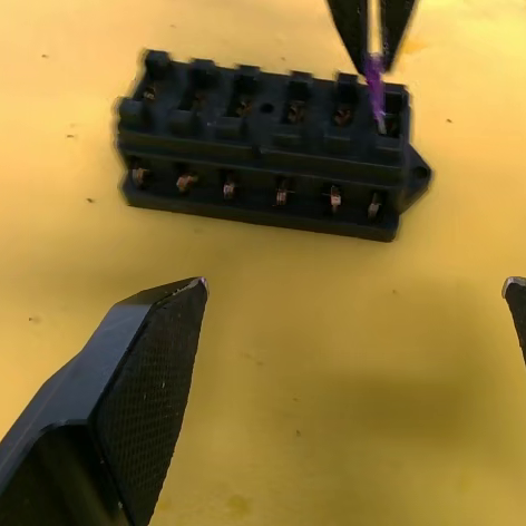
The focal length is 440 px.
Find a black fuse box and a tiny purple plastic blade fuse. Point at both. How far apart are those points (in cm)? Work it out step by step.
Black fuse box: at (243, 144), depth ≈ 12.4 cm
Tiny purple plastic blade fuse: at (372, 66), depth ≈ 12.1 cm
Gap in the image plane ≈ 4.2 cm
Depth gap = 12.4 - 12.1 = 0.3 cm
Distance = √(gap in the image plane² + depth gap²) = √(4.2² + 0.3²) = 4.2 cm
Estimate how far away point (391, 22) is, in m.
0.117
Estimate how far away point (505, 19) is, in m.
0.197
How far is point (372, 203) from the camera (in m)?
0.130
